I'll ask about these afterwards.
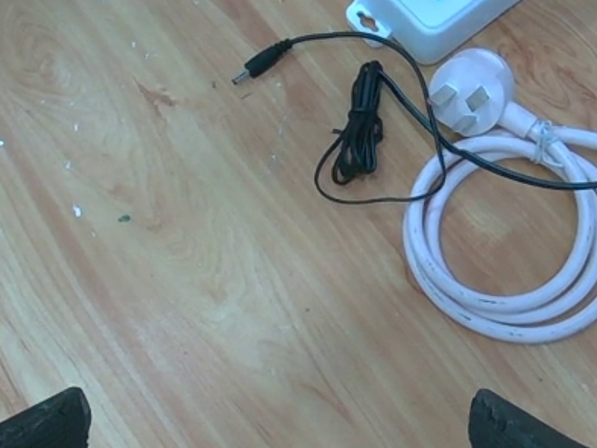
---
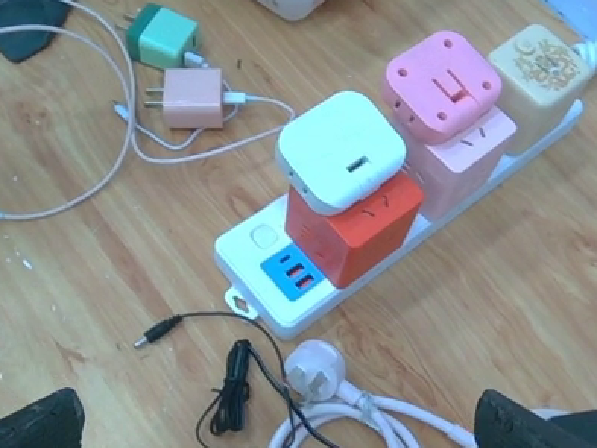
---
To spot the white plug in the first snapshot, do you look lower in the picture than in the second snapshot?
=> No
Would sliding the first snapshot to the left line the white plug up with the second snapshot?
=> Yes
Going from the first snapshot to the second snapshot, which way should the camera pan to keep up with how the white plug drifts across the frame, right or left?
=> Left
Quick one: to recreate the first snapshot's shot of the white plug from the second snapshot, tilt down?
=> Yes
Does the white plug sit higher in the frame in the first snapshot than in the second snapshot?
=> Yes
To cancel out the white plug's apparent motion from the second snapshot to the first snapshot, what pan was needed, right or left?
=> Right
